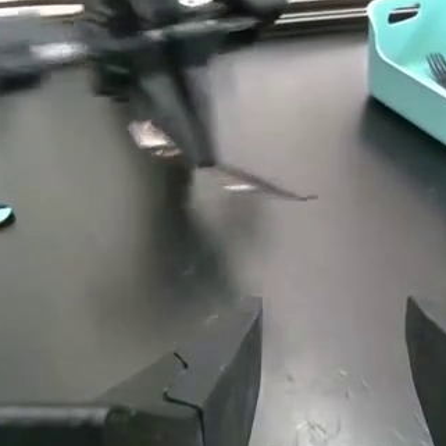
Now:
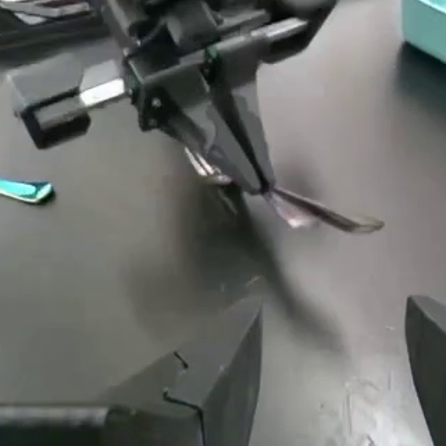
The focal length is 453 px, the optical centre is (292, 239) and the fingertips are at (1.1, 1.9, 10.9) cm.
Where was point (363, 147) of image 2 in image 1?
[326, 191]
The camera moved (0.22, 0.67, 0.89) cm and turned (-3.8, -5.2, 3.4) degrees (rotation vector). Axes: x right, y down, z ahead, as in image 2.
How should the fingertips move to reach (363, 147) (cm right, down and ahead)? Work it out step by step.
In image 1: (326, 191)
Lens distortion: small, but the point shifts too little to triangulate reliably
Estimated depth: about 34.1 cm
Right of the camera = (x - centre x) * depth / focal length = (363 - 292) * 34.1 / 453 = 5.3 cm
Down from the camera = (y - centre y) * depth / focal length = (147 - 239) * 34.1 / 453 = -6.9 cm
Offset = (right, down, depth) - fingertips = (5.3, -6.9, 34.1) - (1.1, 1.9, 10.9) = (4.2, -8.8, 23.2) cm
Would closing now pinch that exact spot? no
